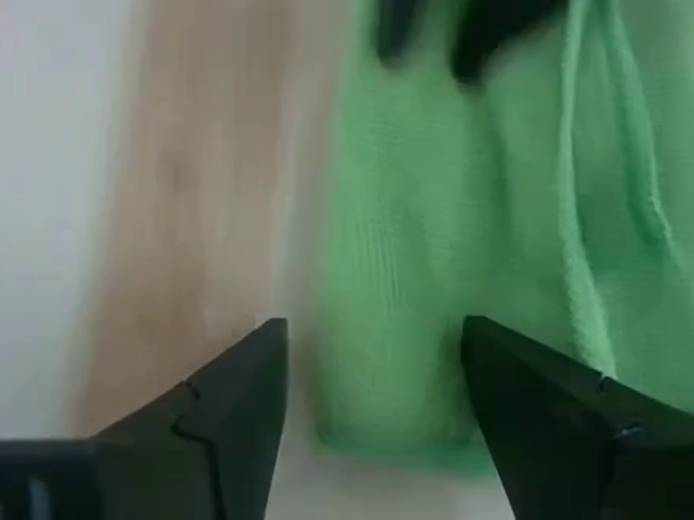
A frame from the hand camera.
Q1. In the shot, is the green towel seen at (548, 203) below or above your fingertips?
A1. The green towel seen at (548, 203) appears above the fingertips in the shot.

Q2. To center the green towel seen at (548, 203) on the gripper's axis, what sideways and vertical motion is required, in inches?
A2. You'd move 1.8 inches right and 0.9 inches up.

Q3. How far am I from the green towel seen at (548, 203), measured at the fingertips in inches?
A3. About 2.2 inches straight-line.

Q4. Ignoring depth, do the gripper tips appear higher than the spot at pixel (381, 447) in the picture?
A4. Yes.

